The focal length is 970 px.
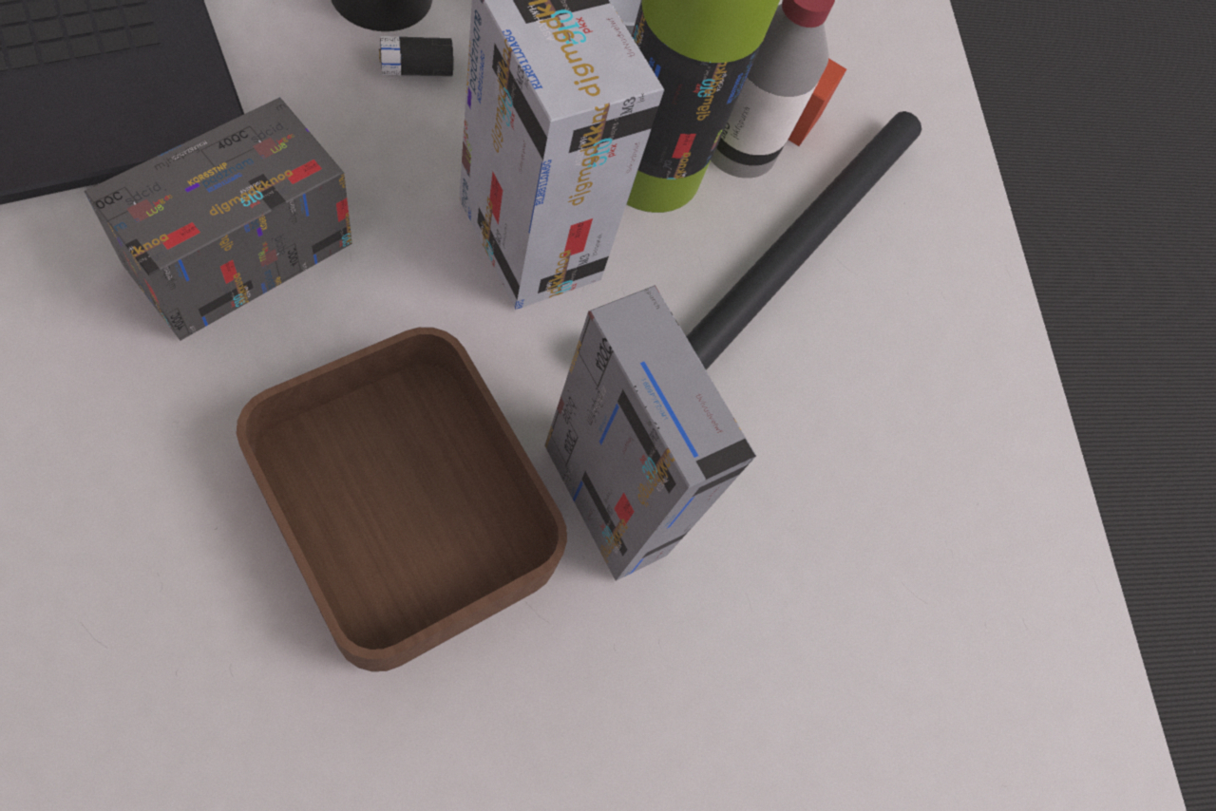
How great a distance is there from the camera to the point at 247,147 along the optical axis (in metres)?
0.565

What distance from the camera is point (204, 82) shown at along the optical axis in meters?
0.656

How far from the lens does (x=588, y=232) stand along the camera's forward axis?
1.941 ft

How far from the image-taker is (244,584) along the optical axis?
1.782ft

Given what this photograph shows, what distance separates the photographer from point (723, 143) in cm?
69.8

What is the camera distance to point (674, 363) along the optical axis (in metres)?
0.446

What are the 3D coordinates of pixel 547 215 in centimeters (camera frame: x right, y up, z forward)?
(-3.4, 10.8, 55.0)

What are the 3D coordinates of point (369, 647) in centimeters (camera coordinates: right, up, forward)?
(-13.2, -13.4, 53.9)

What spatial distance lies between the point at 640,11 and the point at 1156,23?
2135 mm

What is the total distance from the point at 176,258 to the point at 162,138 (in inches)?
5.94

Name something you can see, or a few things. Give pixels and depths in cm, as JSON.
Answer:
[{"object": "box", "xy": [225, 216], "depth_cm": 54.5}]

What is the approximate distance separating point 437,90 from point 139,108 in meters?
0.198

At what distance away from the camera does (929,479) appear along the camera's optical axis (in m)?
0.647

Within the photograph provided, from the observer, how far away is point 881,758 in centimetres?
56.7

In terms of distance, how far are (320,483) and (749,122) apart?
371mm

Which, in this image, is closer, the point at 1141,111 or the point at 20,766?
the point at 20,766

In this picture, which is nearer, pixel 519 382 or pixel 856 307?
pixel 519 382
